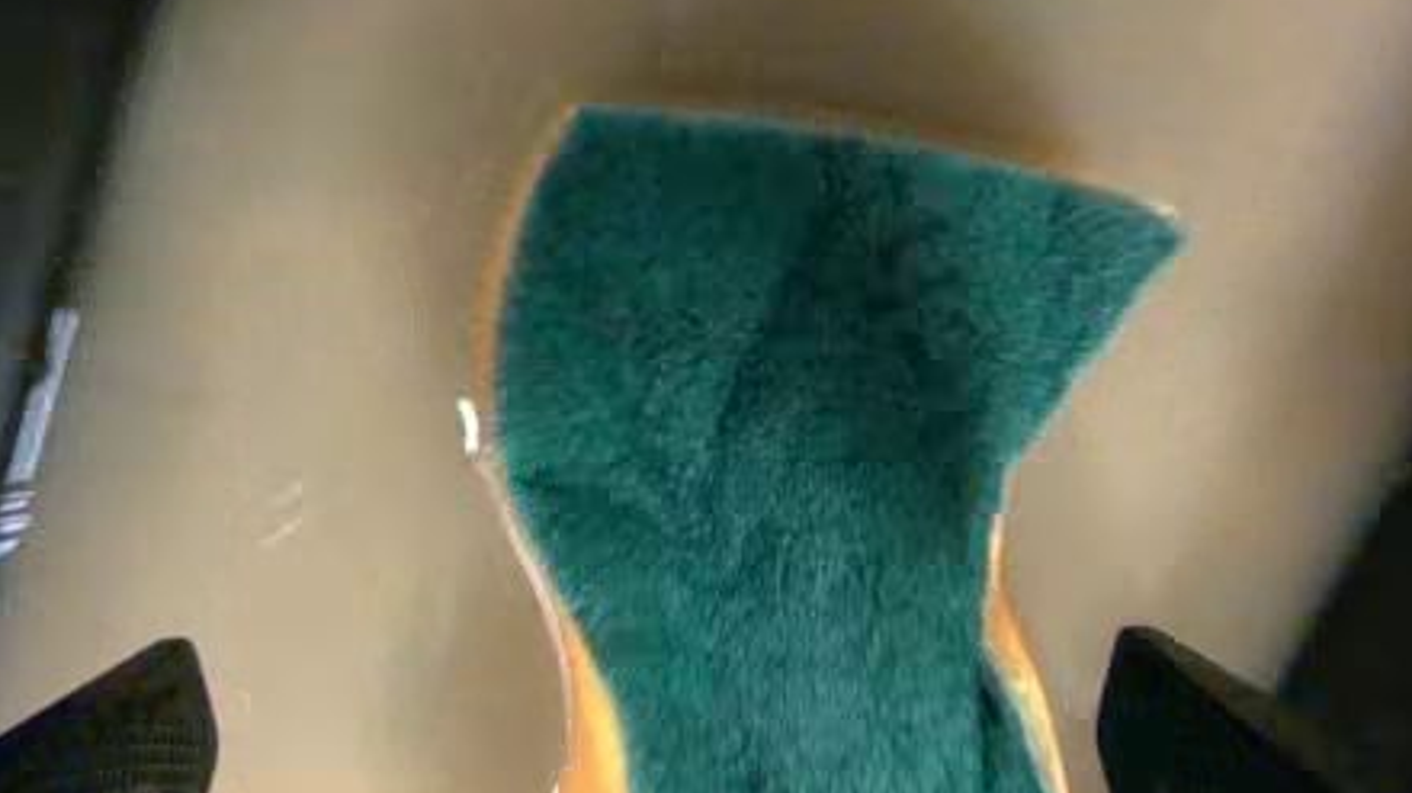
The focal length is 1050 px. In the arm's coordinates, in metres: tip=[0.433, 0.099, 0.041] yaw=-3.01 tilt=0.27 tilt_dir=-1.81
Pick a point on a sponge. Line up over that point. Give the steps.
Sponge: pixel (807, 316)
Where the gripper would land: (637, 595)
Error right in the picture ≈ 0.018 m
Error up in the picture ≈ 0.030 m
Picture right, in the arm's axes = (cos(yaw), sin(yaw)) = (cos(-3.01), sin(-3.01)) = (-0.991, -0.131)
Picture up, in the arm's axes = (-sin(yaw), cos(yaw)) = (0.131, -0.991)
Move = error right * picture right + error up * picture up = 0.018 * (-0.991, -0.131) + 0.030 * (0.131, -0.991) = (-0.014, -0.032) m
Target = tip + move = (0.433, 0.099) + (-0.014, -0.032) = (0.419, 0.067) m
Distance to move = sqrt((-0.014)^2 + (-0.032)^2) = 0.035 m
Lined up to begin with (within 0.02 m)? 0.035 >= 0.02, so no
